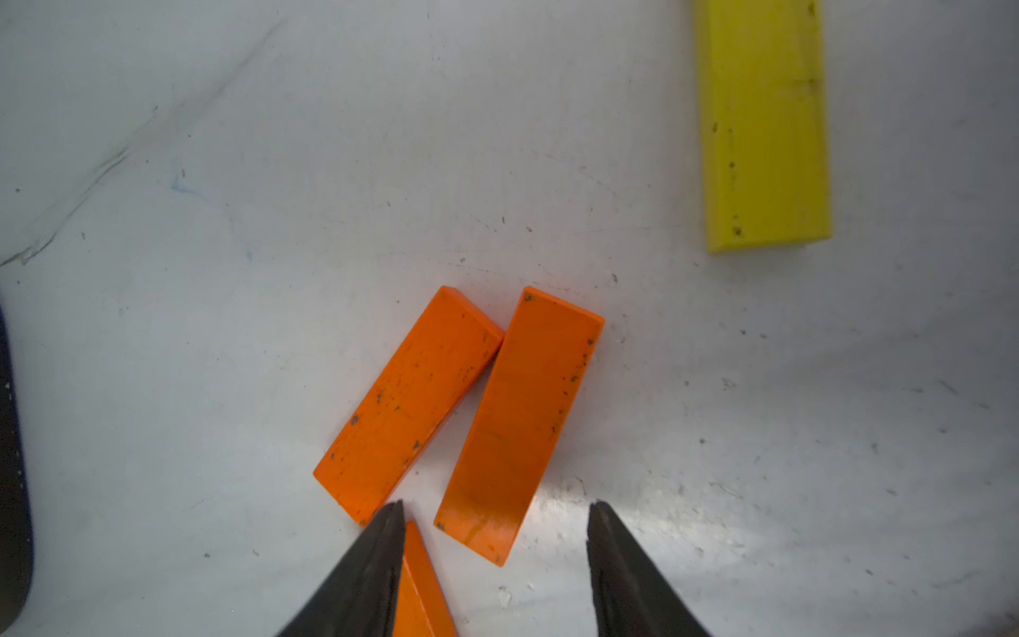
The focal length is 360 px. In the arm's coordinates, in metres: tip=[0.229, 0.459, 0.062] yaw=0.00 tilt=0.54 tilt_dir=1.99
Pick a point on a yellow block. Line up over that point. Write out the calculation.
Yellow block: at (766, 121)
Going straight down, the gripper lands at: (519, 477)
Gap right in the picture ≈ 0.073 m
Gap up in the picture ≈ 0.105 m
Picture right, in the arm's axes = (cos(yaw), sin(yaw)) = (cos(0.00), sin(0.00)) = (1.000, 0.000)
Picture up, in the arm's axes = (-sin(yaw), cos(yaw)) = (0.000, 1.000)
Move = gap right * picture right + gap up * picture up = 0.073 * (1.000, 0.000) + 0.105 * (0.000, 1.000) = (0.073, 0.105) m
Target = tip + move = (0.229, 0.459) + (0.073, 0.105) = (0.302, 0.564) m
Distance to move = sqrt(0.073^2 + 0.105^2) = 0.128 m
Lined up to begin with (within 0.02 m)? 0.128 >= 0.02, so no
